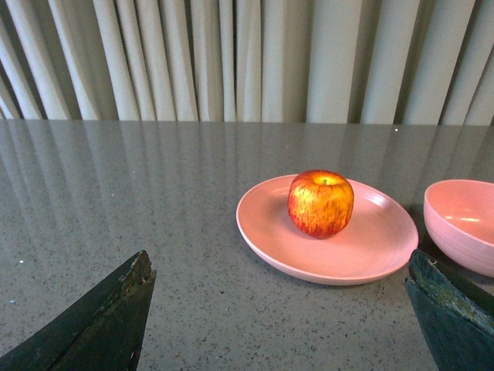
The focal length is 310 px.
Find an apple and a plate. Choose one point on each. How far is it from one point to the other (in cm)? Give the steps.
Apple: at (322, 202), depth ≈ 30.9 cm
Plate: at (363, 256), depth ≈ 31.7 cm
Difference in the image plane ≈ 7.1 cm
Depth difference = 31.7 - 30.9 = 0.8 cm
Total distance = √(difference in the image plane² + depth difference²) = √(7.1² + 0.8²) = 7.1 cm
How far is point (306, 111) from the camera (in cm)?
73.1
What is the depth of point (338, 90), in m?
0.672
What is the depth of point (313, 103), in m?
0.703
